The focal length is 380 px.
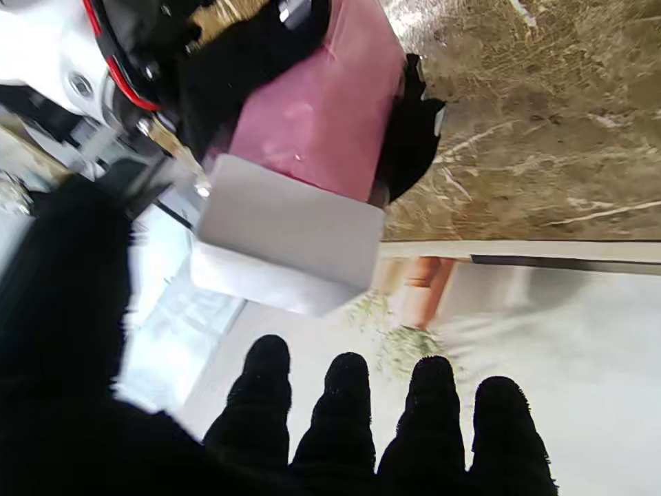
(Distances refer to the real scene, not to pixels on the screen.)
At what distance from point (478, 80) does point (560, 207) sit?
0.694ft

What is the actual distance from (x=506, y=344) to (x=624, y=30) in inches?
17.78

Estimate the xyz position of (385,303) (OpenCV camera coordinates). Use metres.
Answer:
(0.116, 0.118, 0.810)

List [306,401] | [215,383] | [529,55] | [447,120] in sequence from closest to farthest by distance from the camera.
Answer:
[529,55] < [447,120] < [306,401] < [215,383]

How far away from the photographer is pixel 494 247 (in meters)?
0.63

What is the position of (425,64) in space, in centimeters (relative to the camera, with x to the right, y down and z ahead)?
(9.4, -18.4, 38.6)

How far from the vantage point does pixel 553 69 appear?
34.2cm

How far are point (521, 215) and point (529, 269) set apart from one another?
6.50 inches

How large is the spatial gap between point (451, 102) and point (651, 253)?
33.1cm

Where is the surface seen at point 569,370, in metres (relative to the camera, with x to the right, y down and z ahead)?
(0.332, 0.171, 0.538)

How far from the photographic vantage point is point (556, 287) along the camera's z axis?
610 mm

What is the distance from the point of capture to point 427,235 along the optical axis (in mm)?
688

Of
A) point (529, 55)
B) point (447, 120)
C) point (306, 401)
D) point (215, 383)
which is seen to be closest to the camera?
point (529, 55)

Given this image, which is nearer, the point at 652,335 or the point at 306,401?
the point at 652,335

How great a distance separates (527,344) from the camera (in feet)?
1.94

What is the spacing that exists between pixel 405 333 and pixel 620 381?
329mm

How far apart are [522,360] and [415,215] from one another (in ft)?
0.90

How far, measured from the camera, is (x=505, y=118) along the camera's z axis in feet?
1.33

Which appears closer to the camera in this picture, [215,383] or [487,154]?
[487,154]

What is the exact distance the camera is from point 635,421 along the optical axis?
465 mm

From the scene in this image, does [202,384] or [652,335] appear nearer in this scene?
[652,335]

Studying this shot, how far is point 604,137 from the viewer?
1.241ft

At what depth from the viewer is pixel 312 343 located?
2.906 ft
